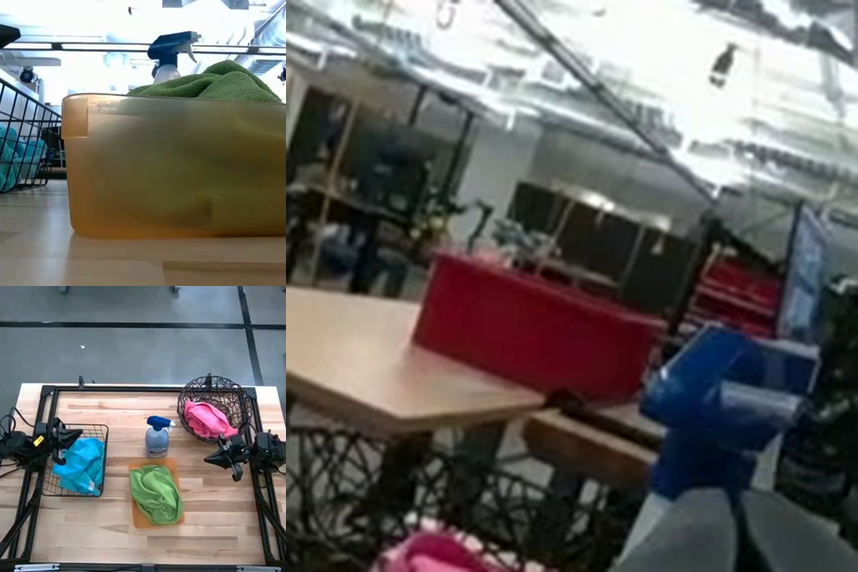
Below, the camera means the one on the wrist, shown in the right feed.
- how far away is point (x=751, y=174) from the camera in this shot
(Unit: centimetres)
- Roughly 546.8 centimetres from the viewpoint.
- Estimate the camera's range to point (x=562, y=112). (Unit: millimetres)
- Maybe 5514 millimetres.
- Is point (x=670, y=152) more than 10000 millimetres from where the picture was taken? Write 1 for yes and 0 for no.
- 0
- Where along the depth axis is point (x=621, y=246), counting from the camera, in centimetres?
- The depth is 525.7 centimetres.
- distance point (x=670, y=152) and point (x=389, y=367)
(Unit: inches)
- It's about 149.9 inches.
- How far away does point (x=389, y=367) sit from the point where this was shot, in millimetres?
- Maybe 1856 millimetres.
